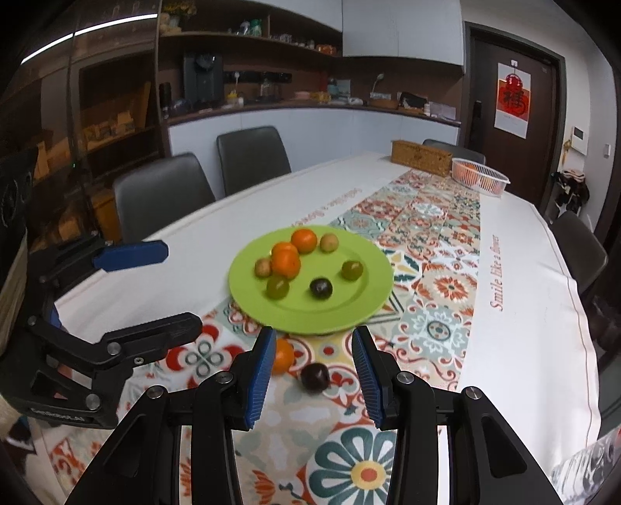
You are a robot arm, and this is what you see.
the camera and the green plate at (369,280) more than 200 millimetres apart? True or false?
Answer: True.
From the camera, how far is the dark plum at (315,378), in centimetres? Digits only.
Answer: 19.8
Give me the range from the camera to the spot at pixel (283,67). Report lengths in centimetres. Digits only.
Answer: 141.8
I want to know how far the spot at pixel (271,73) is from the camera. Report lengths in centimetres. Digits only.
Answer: 136.1
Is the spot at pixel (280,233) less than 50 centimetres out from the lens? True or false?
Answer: True.
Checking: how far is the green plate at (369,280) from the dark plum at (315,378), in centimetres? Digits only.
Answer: 15.8
